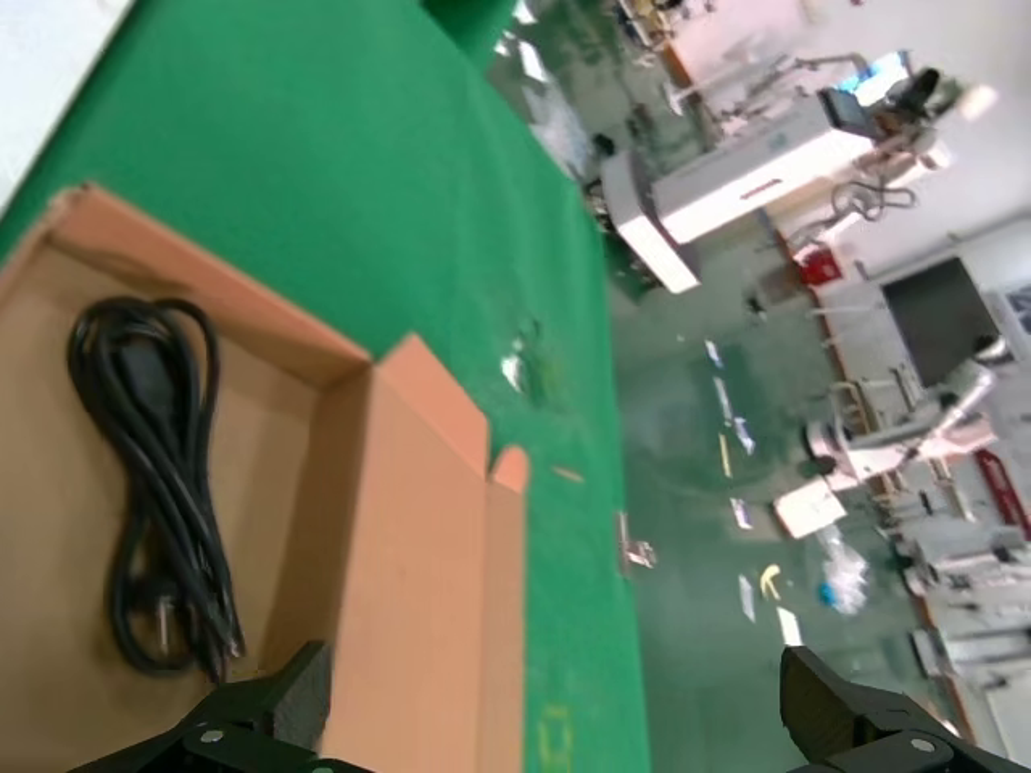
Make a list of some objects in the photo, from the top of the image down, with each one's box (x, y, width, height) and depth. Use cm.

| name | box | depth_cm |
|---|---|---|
| black monitor | [818, 89, 65, 51] | 274.3 |
| open cardboard box | [0, 187, 528, 586] | 35.5 |
| red box | [799, 248, 44, 39] | 735.2 |
| black monitor | [883, 258, 117, 128] | 642.7 |
| black power cable | [66, 296, 179, 387] | 31.3 |
| clear plastic bag | [817, 525, 51, 90] | 451.0 |

